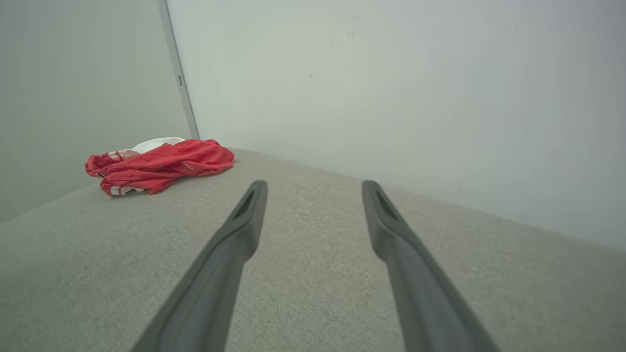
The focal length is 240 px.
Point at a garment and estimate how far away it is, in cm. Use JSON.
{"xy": [161, 164], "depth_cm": 39.9}
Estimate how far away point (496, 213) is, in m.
0.495
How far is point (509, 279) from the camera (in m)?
0.224
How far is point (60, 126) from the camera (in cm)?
66.6
